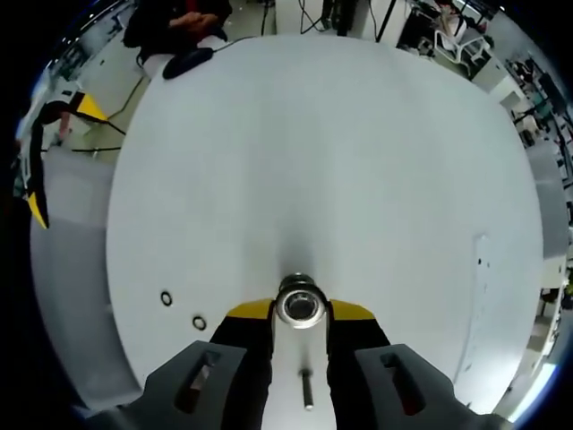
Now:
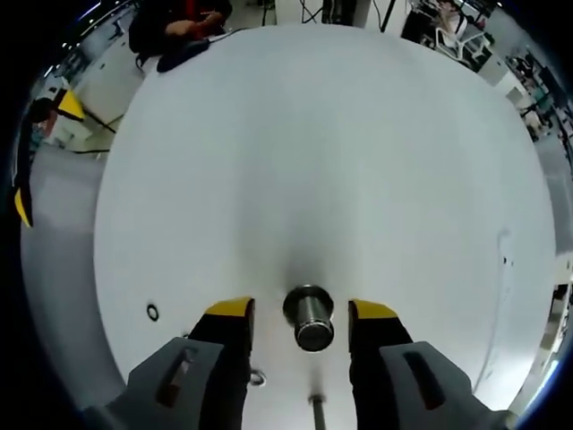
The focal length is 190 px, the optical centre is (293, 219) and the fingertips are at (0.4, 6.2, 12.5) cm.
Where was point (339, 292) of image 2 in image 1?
[324, 288]
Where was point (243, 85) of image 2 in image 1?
[244, 99]
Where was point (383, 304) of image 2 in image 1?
[360, 305]
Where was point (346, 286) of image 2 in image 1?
[330, 282]
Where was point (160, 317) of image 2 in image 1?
[173, 302]
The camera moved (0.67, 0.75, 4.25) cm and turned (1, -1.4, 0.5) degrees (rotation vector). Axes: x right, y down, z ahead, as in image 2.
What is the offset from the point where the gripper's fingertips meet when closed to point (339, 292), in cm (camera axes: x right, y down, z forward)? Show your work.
Same point in image 1: (324, 288)
Lens distortion: small
Corrected for the turn = (324, 288) rotated by (-1, 1.4, -0.5) degrees = (330, 292)
Shift in x = 330 - 339 = -9 px, too small to triangulate
Depth ~ 14.3 cm
Right of the camera ~ 3.8 cm
Down from the camera ~ 5.9 cm
Offset = (right, down, depth) - fingertips = (3.8, 5.9, 14.3) - (0.4, 6.2, 12.5) = (3.4, -0.3, 1.8) cm
Between the fingers? no
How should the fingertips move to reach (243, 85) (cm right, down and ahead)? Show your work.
Same point in image 1: (244, 99)
Lens distortion: too large to triangulate
Depth ~ 18.7 cm
Right of the camera ~ -6.2 cm
Down from the camera ~ -16.5 cm
Offset = (right, down, depth) - fingertips = (-6.2, -16.5, 18.7) - (0.4, 6.2, 12.5) = (-6.6, -22.7, 6.2) cm
Between the fingers? no
